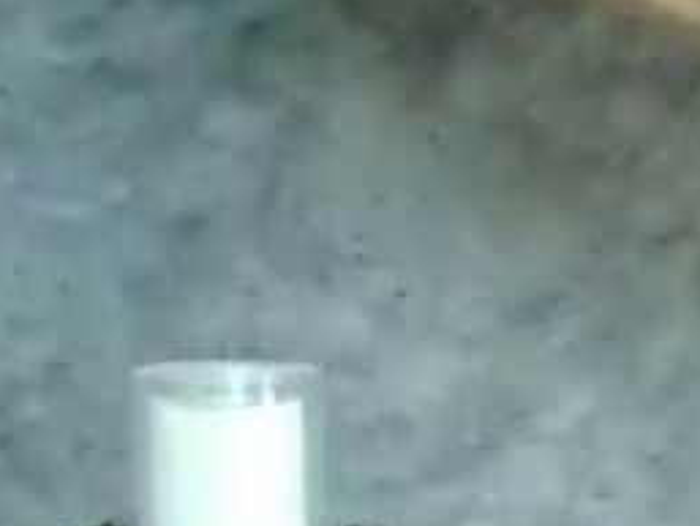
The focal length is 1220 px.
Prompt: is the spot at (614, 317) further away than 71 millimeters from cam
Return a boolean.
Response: True

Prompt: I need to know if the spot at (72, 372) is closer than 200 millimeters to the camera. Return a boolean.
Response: True

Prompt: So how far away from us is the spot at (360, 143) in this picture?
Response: 153 millimeters

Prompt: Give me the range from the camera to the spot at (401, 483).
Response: 161 millimeters

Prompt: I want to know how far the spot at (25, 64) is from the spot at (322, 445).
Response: 61 millimeters

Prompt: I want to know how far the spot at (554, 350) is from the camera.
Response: 158 millimeters

